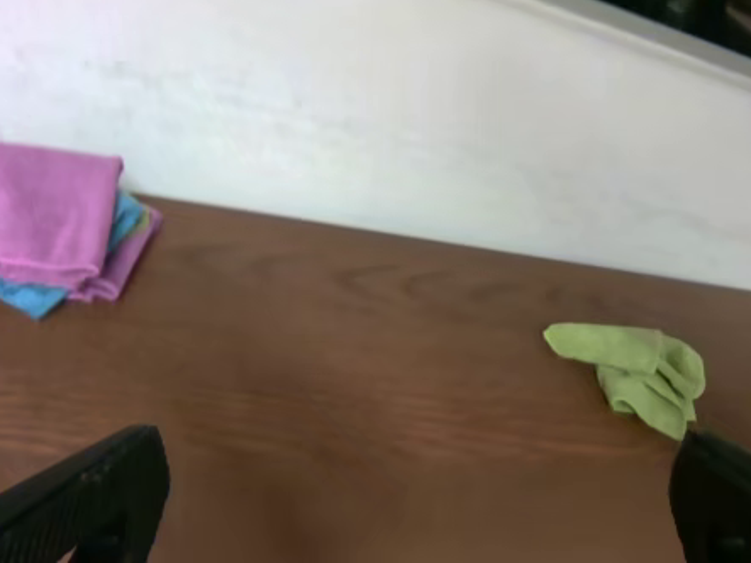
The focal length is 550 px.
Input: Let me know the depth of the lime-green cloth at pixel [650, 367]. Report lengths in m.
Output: 0.766 m
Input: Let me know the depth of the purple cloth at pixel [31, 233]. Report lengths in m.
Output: 0.503 m
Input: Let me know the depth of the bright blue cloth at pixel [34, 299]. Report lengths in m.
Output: 0.528 m
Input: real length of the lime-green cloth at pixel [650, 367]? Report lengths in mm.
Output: 236 mm
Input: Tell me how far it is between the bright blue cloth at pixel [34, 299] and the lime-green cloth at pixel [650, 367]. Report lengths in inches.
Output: 29.3 in
